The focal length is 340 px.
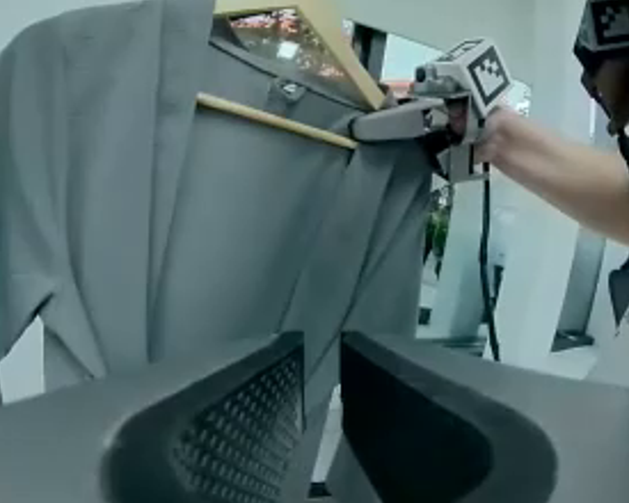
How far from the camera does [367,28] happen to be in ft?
3.671

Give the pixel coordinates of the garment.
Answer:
(152, 193)

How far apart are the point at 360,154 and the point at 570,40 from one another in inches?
60.43

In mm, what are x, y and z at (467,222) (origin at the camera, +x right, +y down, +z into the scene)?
(750, -120, 1610)

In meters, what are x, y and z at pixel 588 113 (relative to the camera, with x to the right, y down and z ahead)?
(1.220, -0.552, 1.188)

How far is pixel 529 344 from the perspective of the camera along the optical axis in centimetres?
136.4

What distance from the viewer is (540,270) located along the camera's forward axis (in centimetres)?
128.8

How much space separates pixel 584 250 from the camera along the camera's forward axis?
181.5cm

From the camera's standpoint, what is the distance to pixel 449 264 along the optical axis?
5.440ft

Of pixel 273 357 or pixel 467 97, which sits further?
pixel 467 97

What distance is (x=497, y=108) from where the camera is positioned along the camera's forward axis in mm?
335

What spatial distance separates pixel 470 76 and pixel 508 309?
54.23 inches

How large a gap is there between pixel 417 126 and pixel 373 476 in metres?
0.310

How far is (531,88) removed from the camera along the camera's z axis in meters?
1.268

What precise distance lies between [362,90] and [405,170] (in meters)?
0.101

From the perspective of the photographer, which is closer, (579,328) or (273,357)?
(273,357)

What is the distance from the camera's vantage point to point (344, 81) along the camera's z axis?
308 millimetres

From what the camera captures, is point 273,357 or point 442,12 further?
point 442,12
